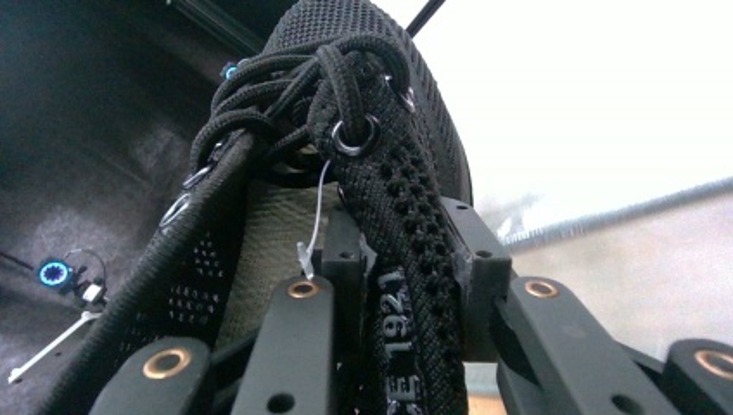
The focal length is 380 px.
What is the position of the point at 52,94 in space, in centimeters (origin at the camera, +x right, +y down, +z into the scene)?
(-97.2, -35.0, 115.7)

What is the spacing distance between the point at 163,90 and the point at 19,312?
81.0 cm

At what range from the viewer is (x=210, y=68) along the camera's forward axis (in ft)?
4.858

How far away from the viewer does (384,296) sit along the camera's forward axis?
0.270ft

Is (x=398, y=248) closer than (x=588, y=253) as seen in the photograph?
Yes

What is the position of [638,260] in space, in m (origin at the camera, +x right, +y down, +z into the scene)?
(0.238, 0.046, 0.325)

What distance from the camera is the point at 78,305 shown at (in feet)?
3.465

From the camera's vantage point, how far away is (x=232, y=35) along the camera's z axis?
1508 mm

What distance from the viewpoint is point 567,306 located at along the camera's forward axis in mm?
68

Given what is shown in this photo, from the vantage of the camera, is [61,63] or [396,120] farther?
[61,63]

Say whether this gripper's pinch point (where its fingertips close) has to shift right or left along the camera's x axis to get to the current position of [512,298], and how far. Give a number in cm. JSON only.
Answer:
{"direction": "right", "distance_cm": 2.0}

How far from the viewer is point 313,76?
9.4 cm

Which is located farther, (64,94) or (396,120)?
(64,94)

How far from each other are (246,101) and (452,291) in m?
0.070

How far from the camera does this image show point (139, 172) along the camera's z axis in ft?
4.062

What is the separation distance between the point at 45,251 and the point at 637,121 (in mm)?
1381

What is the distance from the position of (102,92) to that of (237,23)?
596 mm

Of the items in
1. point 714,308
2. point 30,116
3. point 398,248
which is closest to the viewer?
point 398,248

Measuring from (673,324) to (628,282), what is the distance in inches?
1.95

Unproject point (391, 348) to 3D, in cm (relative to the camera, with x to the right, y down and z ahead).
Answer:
(0.5, 3.0, 8.0)

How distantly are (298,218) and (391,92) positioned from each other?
4.4 centimetres

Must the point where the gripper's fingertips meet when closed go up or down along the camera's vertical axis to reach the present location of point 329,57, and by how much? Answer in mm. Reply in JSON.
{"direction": "up", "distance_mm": 42}

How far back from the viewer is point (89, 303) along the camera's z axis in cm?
104.7

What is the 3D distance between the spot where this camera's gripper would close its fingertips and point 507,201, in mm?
463

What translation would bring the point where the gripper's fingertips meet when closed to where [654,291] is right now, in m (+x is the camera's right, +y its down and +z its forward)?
(0.223, 0.061, 0.187)

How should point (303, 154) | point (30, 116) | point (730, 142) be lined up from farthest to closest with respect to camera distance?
point (30, 116)
point (730, 142)
point (303, 154)

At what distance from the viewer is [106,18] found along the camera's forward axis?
1304 millimetres
